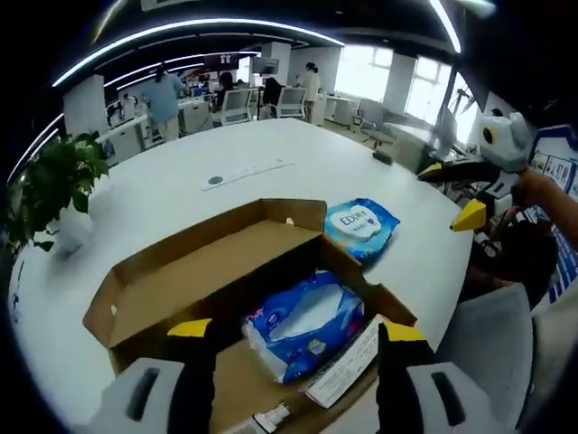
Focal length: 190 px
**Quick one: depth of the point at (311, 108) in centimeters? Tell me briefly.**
I'd estimate 293.6 cm.

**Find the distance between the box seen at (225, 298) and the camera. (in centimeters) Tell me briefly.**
17.6 cm or so.

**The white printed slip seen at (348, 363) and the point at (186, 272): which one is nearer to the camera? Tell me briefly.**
It's the white printed slip seen at (348, 363).

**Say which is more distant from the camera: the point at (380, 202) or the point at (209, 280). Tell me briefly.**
The point at (380, 202) sits farther back.

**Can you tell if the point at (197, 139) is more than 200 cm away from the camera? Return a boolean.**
false

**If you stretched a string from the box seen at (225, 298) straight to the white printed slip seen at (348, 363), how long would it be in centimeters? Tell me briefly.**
About 13.8 cm.

